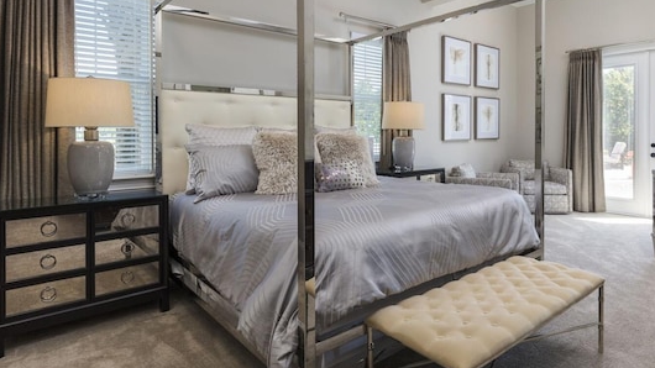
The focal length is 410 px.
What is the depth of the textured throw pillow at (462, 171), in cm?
523.0
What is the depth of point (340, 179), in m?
2.898
